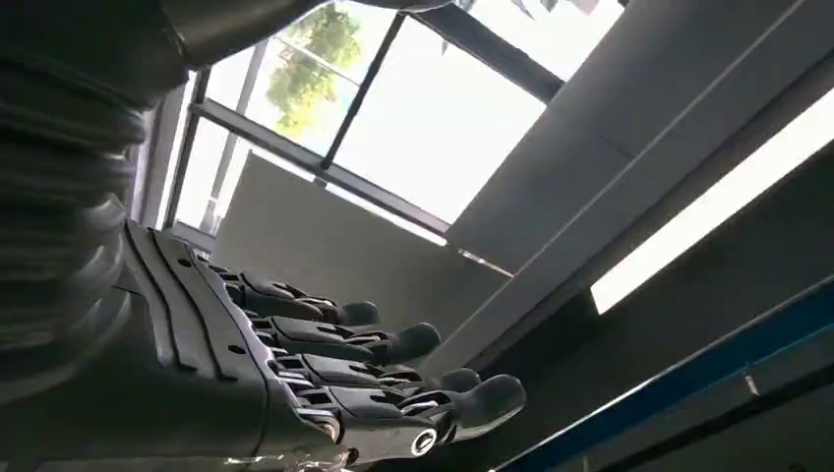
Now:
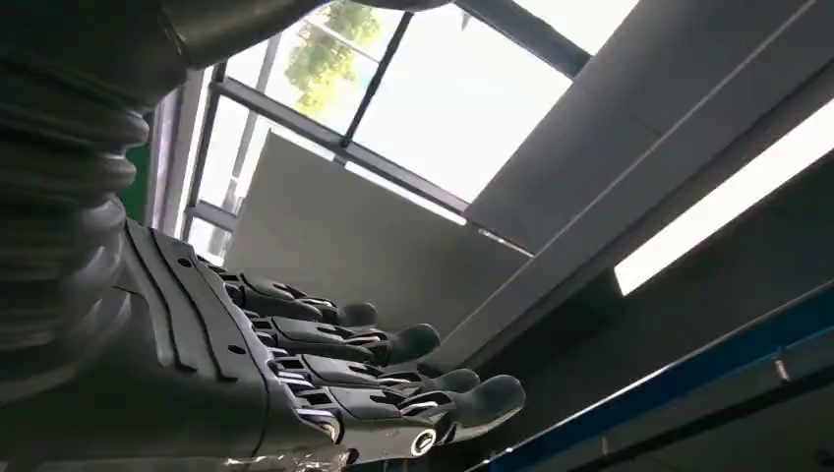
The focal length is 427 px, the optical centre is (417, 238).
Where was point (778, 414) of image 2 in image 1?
[752, 428]
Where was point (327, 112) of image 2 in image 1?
[307, 134]
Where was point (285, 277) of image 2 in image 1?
hidden
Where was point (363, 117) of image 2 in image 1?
[343, 139]
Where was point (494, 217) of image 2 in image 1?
[475, 236]
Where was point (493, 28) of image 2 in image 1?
[471, 54]
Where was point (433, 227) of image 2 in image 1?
[414, 247]
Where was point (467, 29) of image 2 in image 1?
[446, 54]
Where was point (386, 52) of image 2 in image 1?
[366, 75]
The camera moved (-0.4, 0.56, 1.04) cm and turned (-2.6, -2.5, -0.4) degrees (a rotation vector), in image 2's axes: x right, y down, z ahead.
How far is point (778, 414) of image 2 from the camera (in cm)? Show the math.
Same point in image 1: (752, 428)
Lens distortion: small
Without the rotation = (752, 428) rotated by (2.6, 2.5, 0.4) degrees = (775, 414)
Disparity in x = 775 − 778 = -3 px, too small to triangulate
Depth ≈ 187.0 cm
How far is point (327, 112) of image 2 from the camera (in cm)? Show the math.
Same point in image 1: (307, 134)
Lens distortion: small
Without the rotation = (307, 134) rotated by (2.6, 2.5, 0.4) degrees = (326, 114)
Disparity in y = 114 − 112 = 2 px, too small to triangulate
Depth ≈ 282.2 cm
